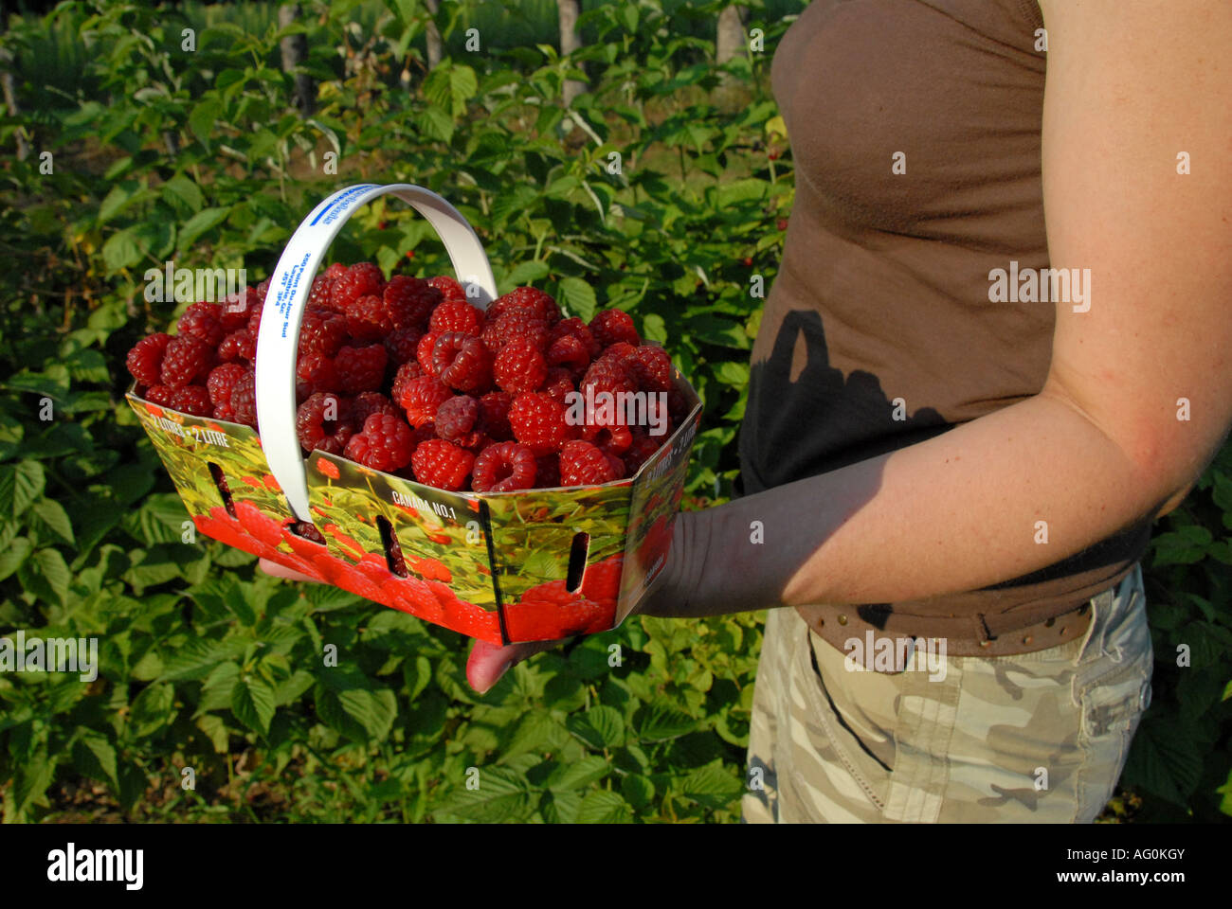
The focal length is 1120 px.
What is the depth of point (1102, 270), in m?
0.39
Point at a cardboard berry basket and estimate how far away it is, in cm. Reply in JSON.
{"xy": [407, 519], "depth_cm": 43.5}
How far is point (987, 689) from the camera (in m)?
0.54
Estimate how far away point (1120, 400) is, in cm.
39.8
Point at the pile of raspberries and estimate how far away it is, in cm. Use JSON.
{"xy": [432, 381], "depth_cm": 46.4}
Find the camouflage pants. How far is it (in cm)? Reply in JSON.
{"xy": [949, 728], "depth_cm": 55.3}
